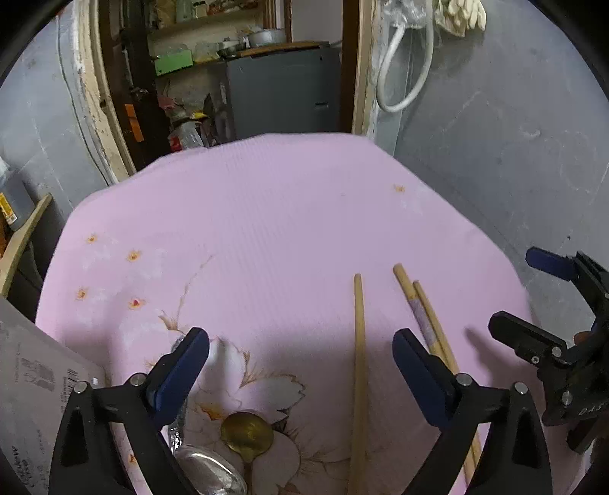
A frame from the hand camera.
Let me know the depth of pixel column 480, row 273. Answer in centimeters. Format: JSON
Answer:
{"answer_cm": 15.8}
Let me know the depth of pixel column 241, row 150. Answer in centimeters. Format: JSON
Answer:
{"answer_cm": 25.7}
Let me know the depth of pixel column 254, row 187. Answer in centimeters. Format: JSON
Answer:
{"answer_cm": 21.7}
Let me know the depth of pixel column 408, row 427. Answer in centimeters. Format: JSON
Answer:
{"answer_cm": 9.8}
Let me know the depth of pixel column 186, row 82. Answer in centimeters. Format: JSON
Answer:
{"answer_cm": 115.7}
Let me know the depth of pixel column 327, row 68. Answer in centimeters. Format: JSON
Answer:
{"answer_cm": 72.5}
